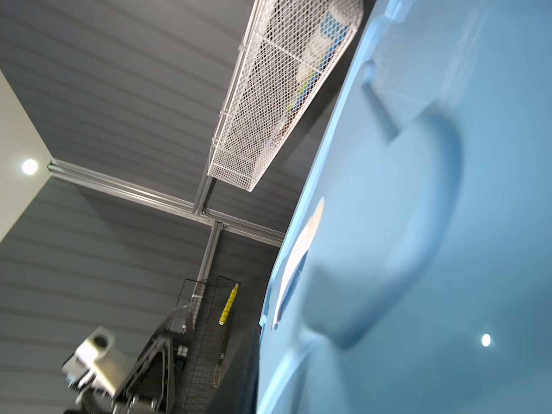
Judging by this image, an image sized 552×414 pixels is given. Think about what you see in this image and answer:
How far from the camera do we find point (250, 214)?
939 mm

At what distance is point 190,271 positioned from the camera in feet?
2.819

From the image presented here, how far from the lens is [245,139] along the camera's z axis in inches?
20.78

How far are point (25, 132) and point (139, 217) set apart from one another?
0.358 m

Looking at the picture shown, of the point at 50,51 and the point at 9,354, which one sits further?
the point at 9,354

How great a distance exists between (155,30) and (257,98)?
0.199 m

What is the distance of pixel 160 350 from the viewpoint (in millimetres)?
291

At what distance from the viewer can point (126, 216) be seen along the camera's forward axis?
84.7 centimetres

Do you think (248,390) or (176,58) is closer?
(248,390)

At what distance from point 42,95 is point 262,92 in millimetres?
546

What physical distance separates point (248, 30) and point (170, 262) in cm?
72.3

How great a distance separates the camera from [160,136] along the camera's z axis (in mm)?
633

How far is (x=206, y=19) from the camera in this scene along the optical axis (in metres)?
0.386

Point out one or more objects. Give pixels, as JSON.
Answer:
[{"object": "blue lid", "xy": [507, 215]}]

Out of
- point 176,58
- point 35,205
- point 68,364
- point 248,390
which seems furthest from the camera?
point 35,205

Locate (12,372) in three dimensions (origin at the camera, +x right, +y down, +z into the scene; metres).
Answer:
(-0.650, 0.384, 0.617)

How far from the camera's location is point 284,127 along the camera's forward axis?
1.303 ft

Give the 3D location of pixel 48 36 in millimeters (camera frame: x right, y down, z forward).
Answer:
(-421, -297, 448)
